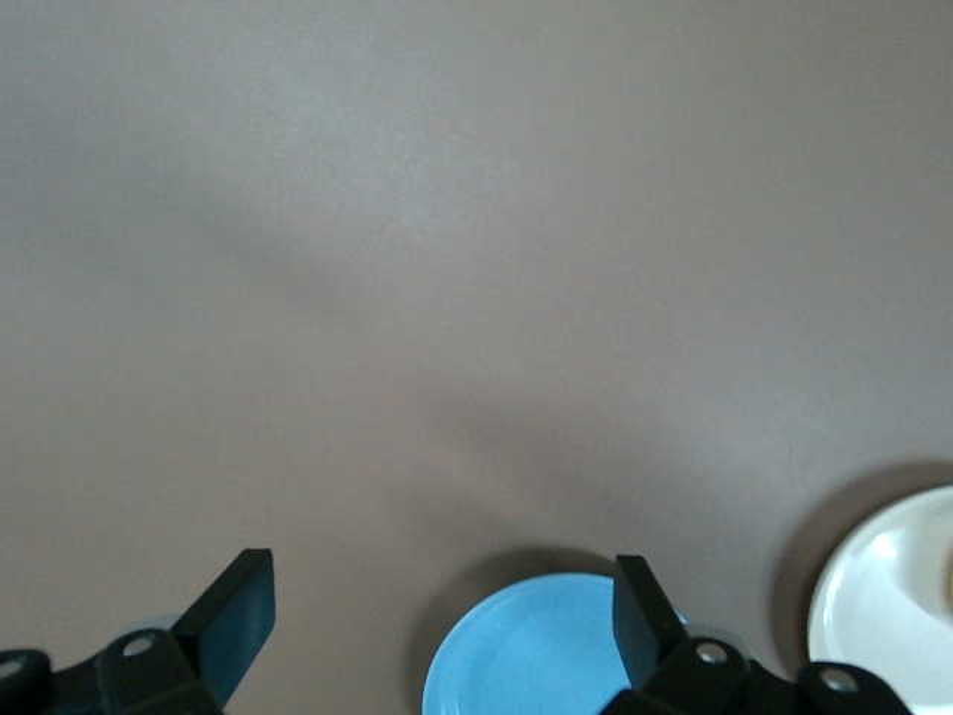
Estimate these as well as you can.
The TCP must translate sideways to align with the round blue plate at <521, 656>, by 38 mm right.
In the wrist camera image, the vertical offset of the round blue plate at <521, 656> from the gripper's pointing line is 160 mm down.
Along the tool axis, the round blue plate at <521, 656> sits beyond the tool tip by 220 mm.
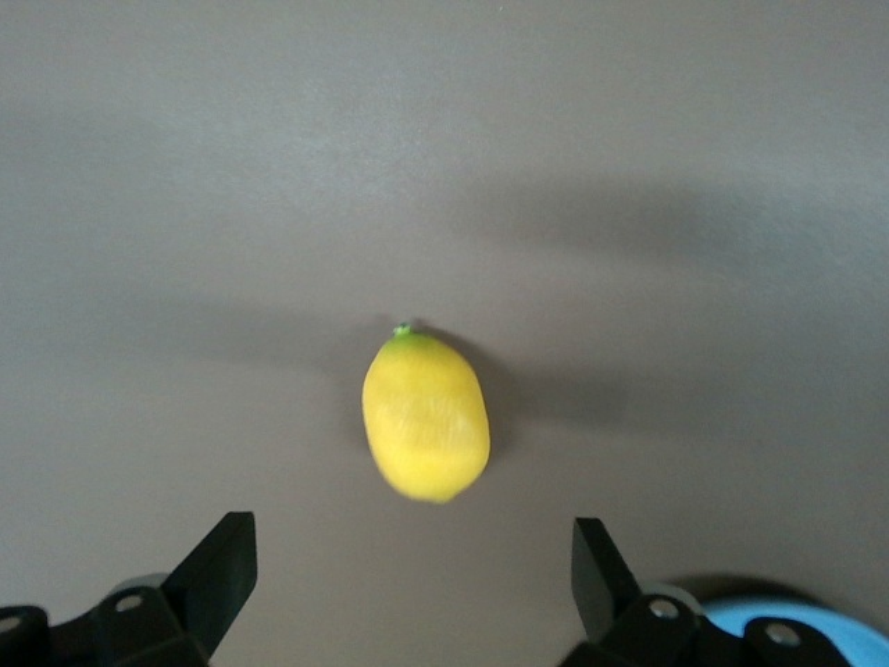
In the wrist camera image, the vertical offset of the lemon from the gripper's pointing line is 17 mm up.
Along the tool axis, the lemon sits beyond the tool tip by 95 mm.
